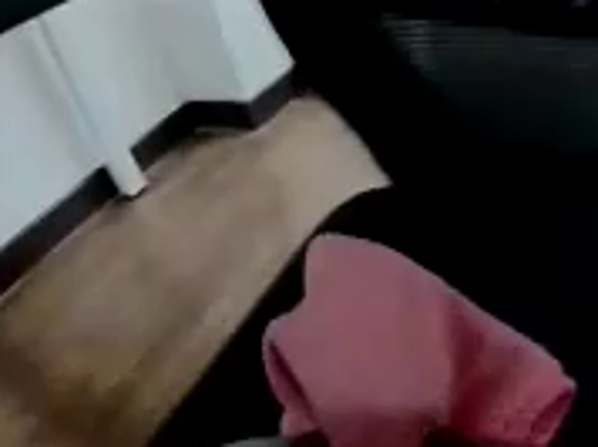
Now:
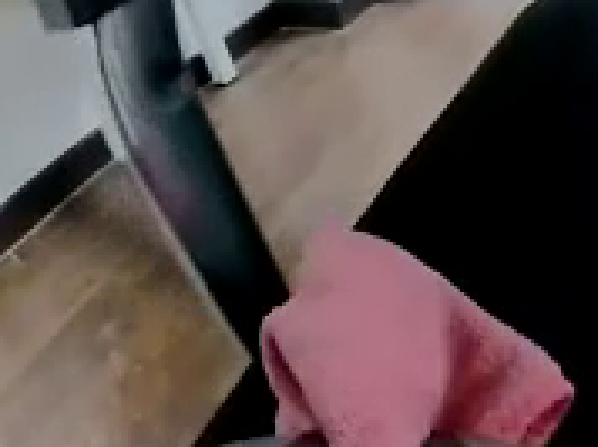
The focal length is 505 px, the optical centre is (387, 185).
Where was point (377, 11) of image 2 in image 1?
[296, 107]
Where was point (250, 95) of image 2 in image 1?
[155, 211]
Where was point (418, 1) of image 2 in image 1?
hidden
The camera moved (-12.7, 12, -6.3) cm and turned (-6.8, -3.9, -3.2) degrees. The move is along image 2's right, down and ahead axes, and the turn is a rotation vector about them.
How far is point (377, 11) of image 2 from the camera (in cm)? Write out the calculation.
Match in image 1: (296, 107)
Lens distortion: small
Corrected for the turn = (296, 107) rotated by (6.8, 3.9, 3.2) degrees = (335, 41)
Shift in x = 335 - 377 = -42 px
Pixels from centre = 335 - 387 = -52 px
Depth = (focal length · move right - pixels from centre · move ahead) / shift = (505 · (-12.7) - (-52) · (-6.3)) / (-42) = (-6413.5 - 327.6) / (-42) = -6741.1 / (-42) = 160.5 cm
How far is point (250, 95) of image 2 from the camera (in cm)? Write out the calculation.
Match in image 1: (155, 211)
Lens distortion: too large to triangulate
Depth ≈ 132.6 cm
